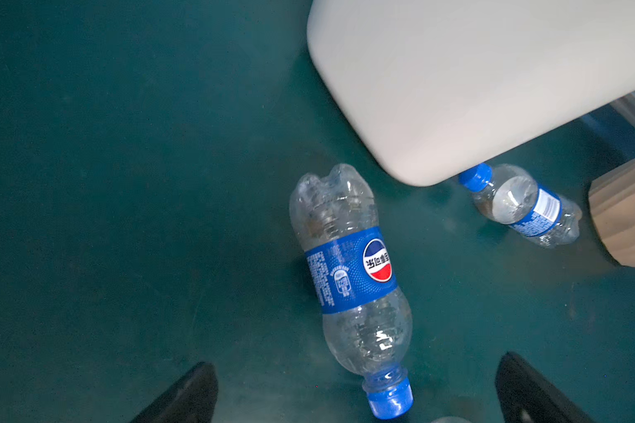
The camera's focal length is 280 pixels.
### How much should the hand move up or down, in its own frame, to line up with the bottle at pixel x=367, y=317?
4.3 cm down

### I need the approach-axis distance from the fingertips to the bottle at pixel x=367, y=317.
6.4 cm

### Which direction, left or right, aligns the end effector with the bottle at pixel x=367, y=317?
right

